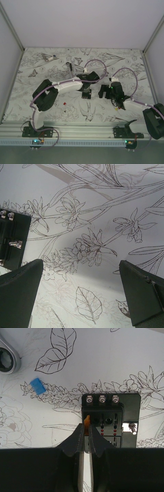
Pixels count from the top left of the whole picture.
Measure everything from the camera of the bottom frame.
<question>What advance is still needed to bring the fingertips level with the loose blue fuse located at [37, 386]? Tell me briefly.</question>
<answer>0.047 meters more.</answer>
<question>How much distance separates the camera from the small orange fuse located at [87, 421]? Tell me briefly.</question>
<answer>The depth is 0.148 meters.</answer>
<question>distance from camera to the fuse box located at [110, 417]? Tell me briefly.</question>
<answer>It's roughly 0.152 meters from the lens.</answer>
